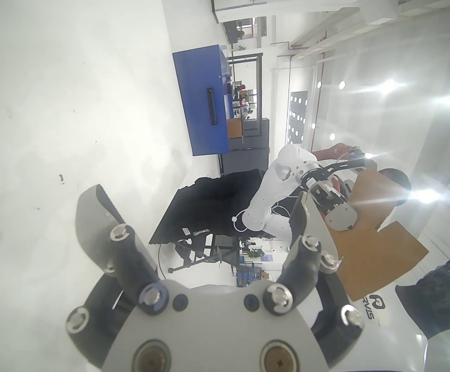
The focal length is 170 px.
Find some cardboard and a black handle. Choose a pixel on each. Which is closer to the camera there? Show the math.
Cardboard: at (375, 259), depth ≈ 28.4 cm
Black handle: at (208, 89), depth ≈ 62.9 cm
Compare the depths: 28.4 < 62.9
Closer to the camera: cardboard
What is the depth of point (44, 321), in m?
0.155
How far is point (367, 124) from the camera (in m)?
4.313
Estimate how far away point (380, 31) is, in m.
3.770
